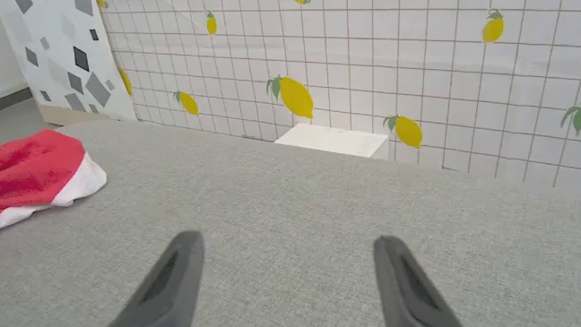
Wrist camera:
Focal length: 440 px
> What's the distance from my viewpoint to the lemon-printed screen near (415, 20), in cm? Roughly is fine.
80
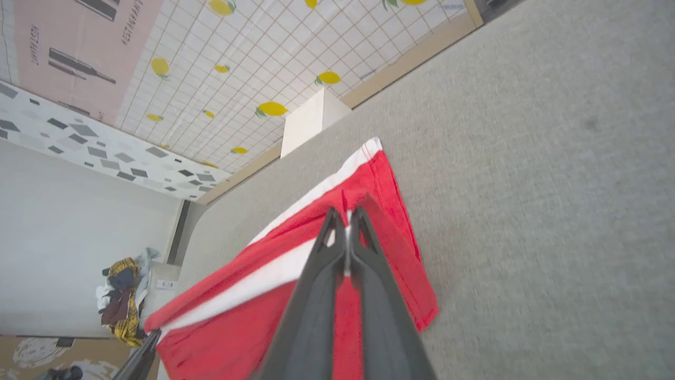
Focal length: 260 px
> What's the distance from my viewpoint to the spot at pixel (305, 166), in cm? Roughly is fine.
37
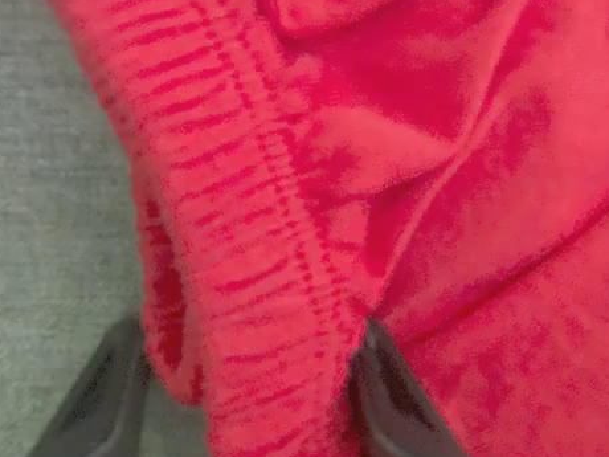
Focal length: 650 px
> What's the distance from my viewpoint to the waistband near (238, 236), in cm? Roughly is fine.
9
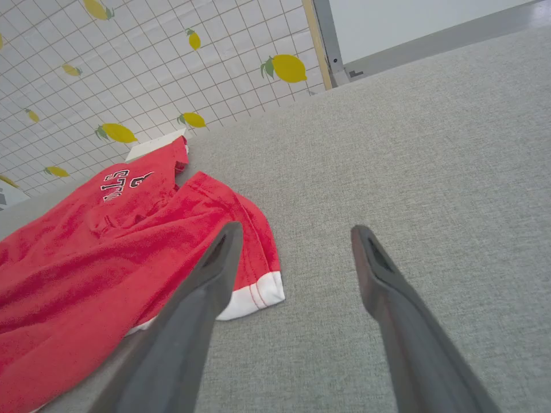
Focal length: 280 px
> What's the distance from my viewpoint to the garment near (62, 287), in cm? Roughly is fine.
23
